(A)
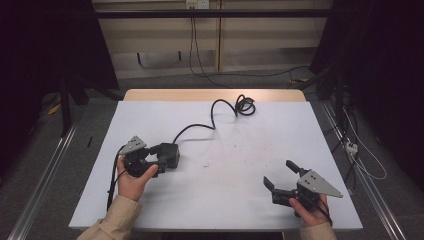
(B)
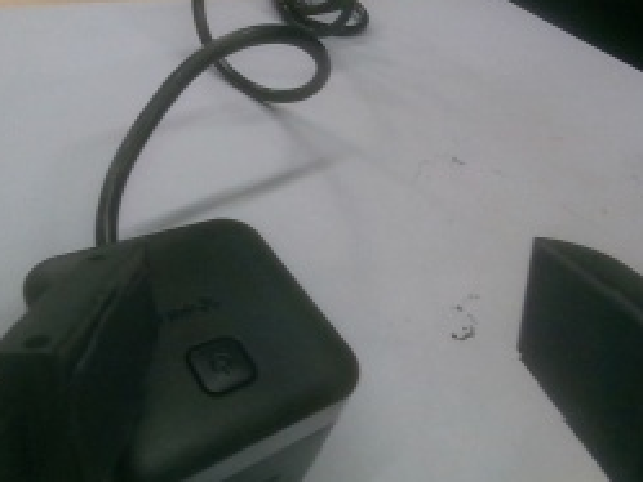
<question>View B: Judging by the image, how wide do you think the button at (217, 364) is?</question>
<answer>11 mm</answer>
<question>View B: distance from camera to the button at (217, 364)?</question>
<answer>114 mm</answer>
